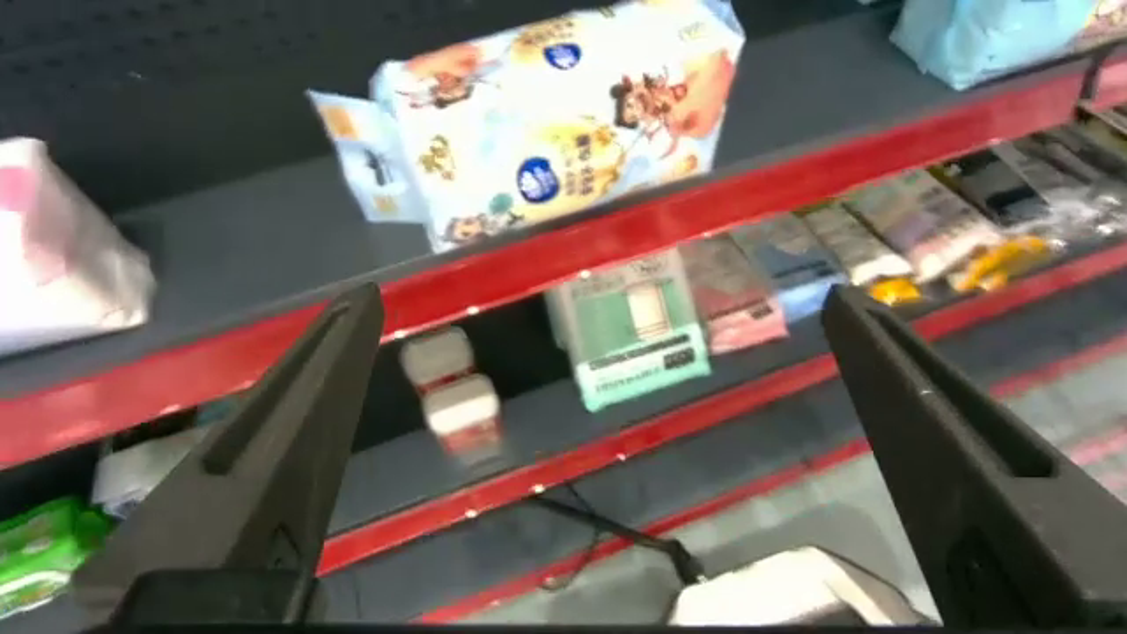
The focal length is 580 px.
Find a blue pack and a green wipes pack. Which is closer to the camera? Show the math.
Blue pack: at (972, 41), depth ≈ 42.9 cm
Green wipes pack: at (624, 316), depth ≈ 70.7 cm
Compare the depths: 42.9 < 70.7
Closer to the camera: blue pack
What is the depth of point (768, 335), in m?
0.773
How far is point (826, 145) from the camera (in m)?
0.413
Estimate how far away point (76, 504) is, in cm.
58.5
